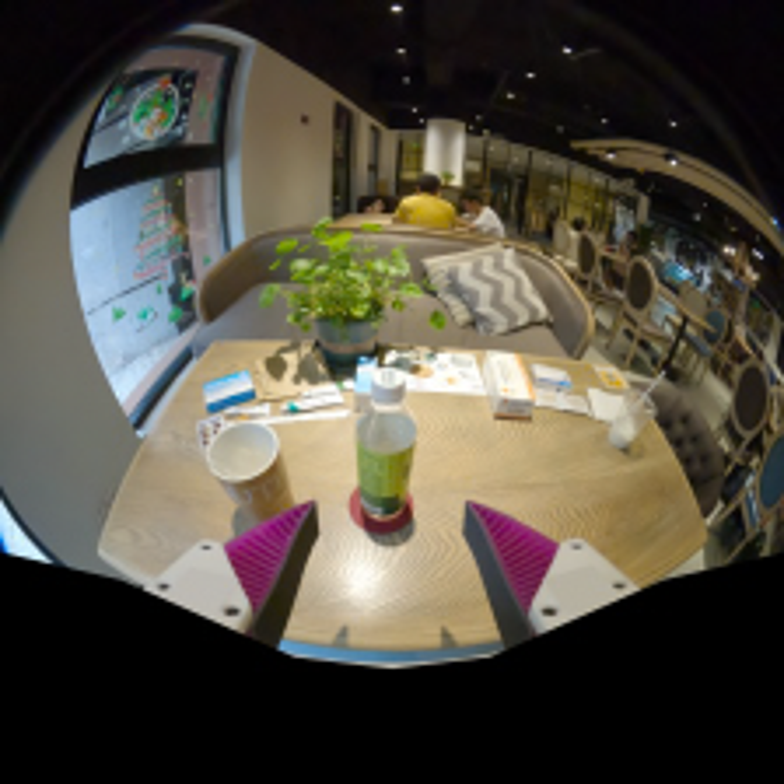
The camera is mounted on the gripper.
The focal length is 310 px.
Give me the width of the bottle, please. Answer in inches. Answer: 2.1 inches
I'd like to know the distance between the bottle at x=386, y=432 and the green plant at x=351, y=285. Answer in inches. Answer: 13.4 inches
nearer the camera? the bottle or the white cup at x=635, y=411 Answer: the bottle
